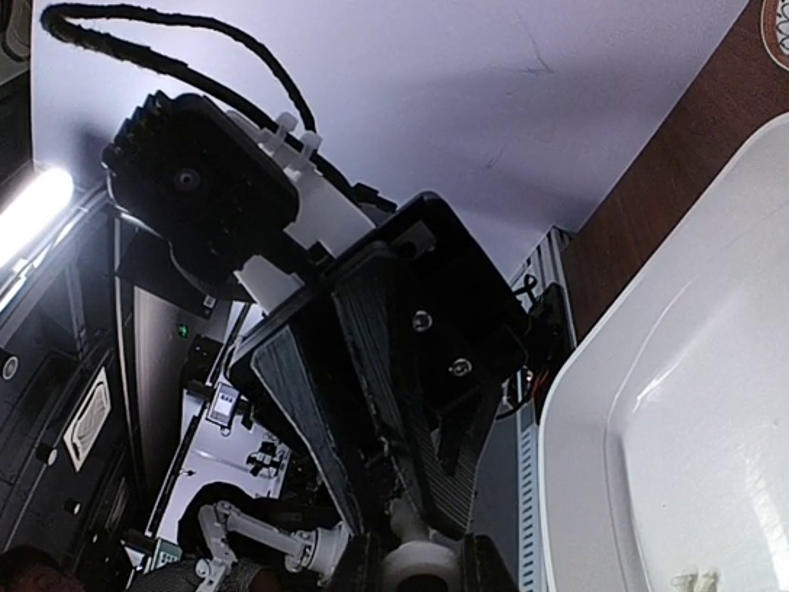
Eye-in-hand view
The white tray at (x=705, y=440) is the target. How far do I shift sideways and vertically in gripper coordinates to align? 224mm right, then 143mm down
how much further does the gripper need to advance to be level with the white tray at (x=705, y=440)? Around 191mm
